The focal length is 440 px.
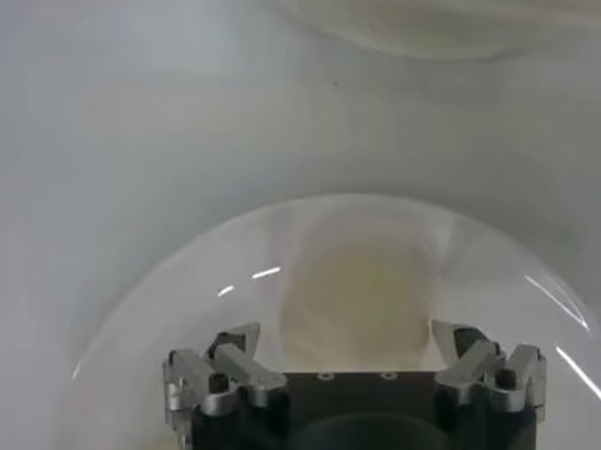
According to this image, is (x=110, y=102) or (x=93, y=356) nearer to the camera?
(x=93, y=356)

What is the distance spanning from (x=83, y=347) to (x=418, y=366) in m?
0.186

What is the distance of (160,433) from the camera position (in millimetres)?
240

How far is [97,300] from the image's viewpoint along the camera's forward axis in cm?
25.1

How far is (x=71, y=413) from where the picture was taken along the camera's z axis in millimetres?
230

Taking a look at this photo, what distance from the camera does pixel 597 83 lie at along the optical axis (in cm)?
24.2

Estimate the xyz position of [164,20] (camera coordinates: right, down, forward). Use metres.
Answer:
(-0.077, -0.116, 0.253)

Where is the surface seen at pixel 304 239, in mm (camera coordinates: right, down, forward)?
(2, 8, 228)

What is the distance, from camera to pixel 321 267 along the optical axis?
0.764 feet

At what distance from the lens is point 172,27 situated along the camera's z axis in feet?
0.829

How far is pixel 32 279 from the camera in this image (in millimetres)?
253

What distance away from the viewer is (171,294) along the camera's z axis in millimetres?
230

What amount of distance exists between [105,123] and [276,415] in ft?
0.626

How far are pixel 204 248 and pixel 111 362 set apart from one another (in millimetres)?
76

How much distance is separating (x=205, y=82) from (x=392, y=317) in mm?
168

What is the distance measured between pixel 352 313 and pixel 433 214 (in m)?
0.069

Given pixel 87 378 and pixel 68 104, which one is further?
pixel 68 104

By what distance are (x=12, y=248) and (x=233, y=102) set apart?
0.486 feet

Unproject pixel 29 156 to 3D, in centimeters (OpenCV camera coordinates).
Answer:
(-15.1, -3.8, 25.5)

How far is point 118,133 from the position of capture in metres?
0.253
